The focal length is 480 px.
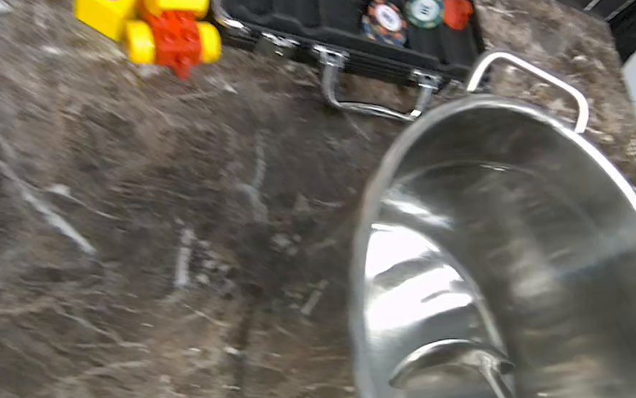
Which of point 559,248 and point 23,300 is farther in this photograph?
point 559,248

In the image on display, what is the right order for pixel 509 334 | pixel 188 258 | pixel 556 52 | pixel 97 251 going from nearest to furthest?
pixel 97 251
pixel 188 258
pixel 509 334
pixel 556 52

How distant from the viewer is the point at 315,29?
0.41 meters

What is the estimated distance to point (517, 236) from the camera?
362 millimetres

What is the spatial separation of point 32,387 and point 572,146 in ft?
1.12

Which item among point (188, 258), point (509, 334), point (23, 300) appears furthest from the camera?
point (509, 334)

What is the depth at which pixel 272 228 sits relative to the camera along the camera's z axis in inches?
14.56

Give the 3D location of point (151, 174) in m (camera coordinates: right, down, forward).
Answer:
(-0.110, -0.015, 0.347)

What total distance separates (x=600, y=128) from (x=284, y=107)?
1.567 feet

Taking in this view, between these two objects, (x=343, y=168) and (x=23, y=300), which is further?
(x=343, y=168)

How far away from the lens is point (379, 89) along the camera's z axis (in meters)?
0.47

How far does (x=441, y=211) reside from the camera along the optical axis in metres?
0.38

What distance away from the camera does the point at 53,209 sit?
31.4 cm

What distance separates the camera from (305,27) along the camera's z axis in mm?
405

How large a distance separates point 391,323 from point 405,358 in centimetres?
2.8

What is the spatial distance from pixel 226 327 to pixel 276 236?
7.4 centimetres

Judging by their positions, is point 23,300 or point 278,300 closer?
point 23,300

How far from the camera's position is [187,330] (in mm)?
318

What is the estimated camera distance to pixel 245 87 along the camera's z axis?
0.41 m

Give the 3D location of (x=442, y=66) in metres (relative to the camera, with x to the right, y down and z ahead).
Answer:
(0.122, -0.121, 0.468)

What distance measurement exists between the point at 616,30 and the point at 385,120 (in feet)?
2.06

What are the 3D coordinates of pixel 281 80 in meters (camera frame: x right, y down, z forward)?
(-0.029, -0.094, 0.425)

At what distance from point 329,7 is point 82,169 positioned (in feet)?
0.84
